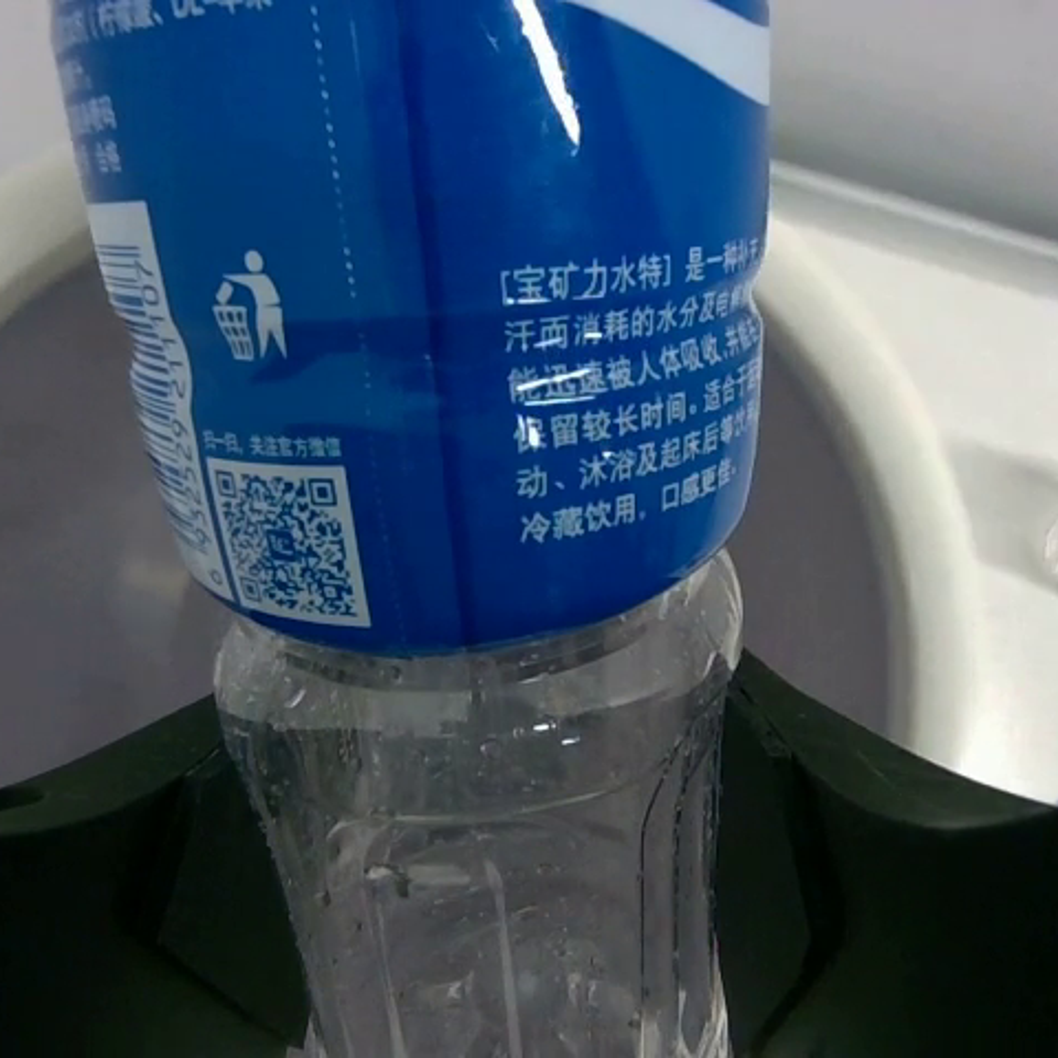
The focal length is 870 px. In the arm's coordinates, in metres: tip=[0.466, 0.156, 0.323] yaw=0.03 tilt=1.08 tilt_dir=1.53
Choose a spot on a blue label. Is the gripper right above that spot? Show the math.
Blue label: pixel (439, 331)
Where the gripper would land: (518, 637)
Gap right in the image ≈ -0.013 m
Gap up in the image ≈ 0.017 m
Image right, in the arm's axes = (cos(yaw), sin(yaw)) = (cos(0.03), sin(0.03)) = (1.000, 0.030)
Image up, in the arm's axes = (-sin(yaw), cos(yaw)) = (-0.030, 1.000)
Move = gap right × image right + gap up × image up = -0.013 × (1.000, 0.030) + 0.017 × (-0.030, 1.000) = (-0.014, 0.017) m
Goal = tip + move = (0.466, 0.156) + (-0.014, 0.017) = (0.452, 0.173) m
Length of the move = √((-0.014)² + 0.017²) = 0.022 m
Lined up (within 0.02 m)? 0.022 ≥ 0.02, so no
